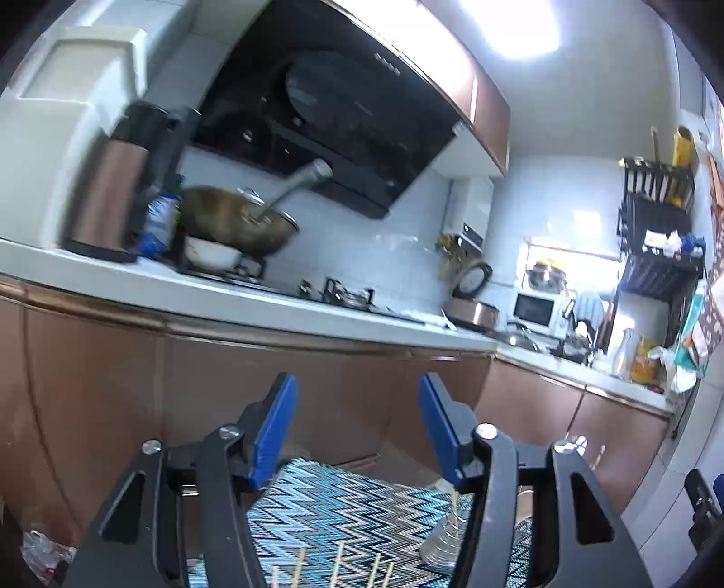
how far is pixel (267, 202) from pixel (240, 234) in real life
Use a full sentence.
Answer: The vector from pixel (240, 234) to pixel (267, 202) has a length of 11.6 centimeters.
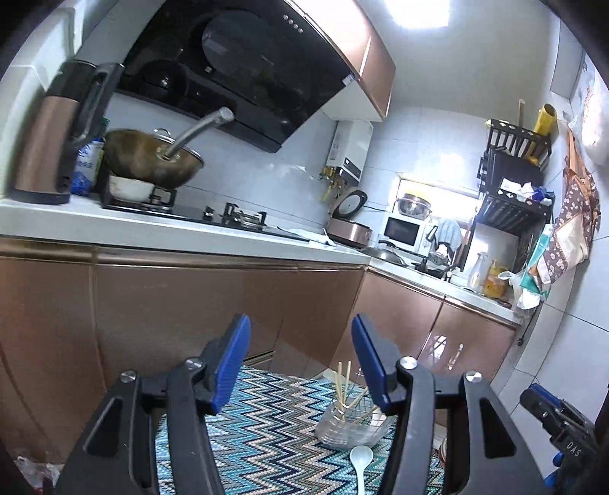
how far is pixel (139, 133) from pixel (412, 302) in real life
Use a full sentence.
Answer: The vector from pixel (412, 302) to pixel (139, 133) has a length of 126.1 centimeters.
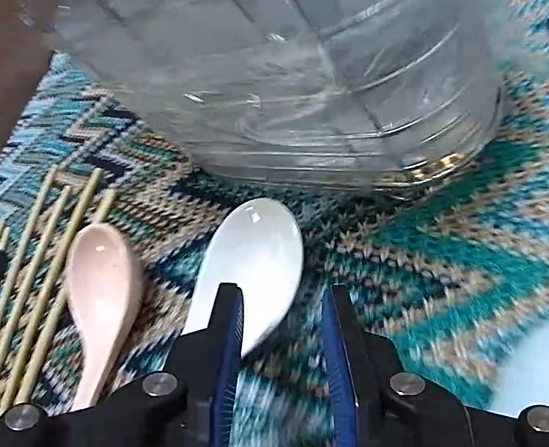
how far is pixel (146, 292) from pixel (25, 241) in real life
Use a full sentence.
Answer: The vector from pixel (25, 241) to pixel (146, 292) has a length of 13.4 centimeters.
